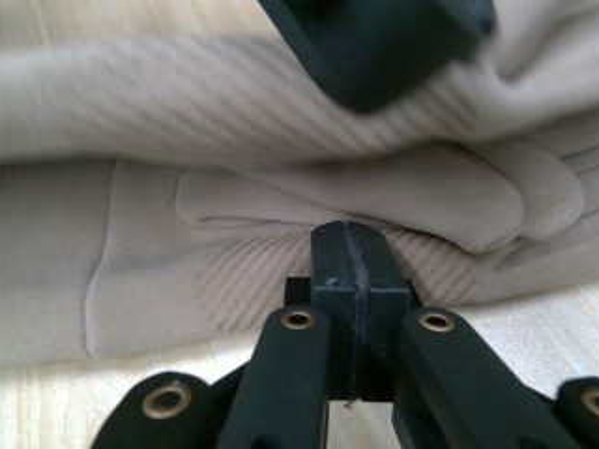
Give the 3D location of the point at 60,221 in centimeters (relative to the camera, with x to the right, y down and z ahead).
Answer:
(-6.4, -0.1, 10.9)

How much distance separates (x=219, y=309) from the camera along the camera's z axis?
9.8 centimetres

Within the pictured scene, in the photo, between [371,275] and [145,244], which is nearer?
[371,275]

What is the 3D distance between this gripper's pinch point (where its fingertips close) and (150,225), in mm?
51

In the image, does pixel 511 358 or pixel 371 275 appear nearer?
pixel 371 275

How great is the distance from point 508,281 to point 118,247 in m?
0.099

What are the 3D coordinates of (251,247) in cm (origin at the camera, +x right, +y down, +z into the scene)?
(-1.2, 0.6, 10.6)

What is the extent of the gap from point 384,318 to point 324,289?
0.48 inches

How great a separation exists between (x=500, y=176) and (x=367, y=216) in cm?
3.4

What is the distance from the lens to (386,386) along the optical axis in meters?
0.077

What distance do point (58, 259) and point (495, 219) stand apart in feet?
0.363

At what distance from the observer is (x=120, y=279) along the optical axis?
0.105 metres

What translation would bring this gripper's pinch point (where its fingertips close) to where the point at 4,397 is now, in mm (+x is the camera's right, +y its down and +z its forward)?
(-94, 43, 4)

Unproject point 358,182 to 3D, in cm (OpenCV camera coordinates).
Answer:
(1.5, -1.1, 10.3)

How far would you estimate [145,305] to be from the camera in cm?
10.0

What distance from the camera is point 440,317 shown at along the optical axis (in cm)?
6.8

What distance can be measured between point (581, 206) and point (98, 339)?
12.1cm

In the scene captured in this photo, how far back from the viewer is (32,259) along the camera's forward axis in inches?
4.17

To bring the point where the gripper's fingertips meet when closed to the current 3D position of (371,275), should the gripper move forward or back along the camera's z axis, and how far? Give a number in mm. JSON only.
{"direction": "back", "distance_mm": 35}

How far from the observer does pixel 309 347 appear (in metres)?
0.061

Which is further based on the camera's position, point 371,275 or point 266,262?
point 266,262

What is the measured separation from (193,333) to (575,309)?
0.324ft

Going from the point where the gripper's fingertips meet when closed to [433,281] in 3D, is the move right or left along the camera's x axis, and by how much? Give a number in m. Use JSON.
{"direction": "right", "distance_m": 0.022}

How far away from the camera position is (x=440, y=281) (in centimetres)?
9.6

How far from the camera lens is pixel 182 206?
0.113 metres
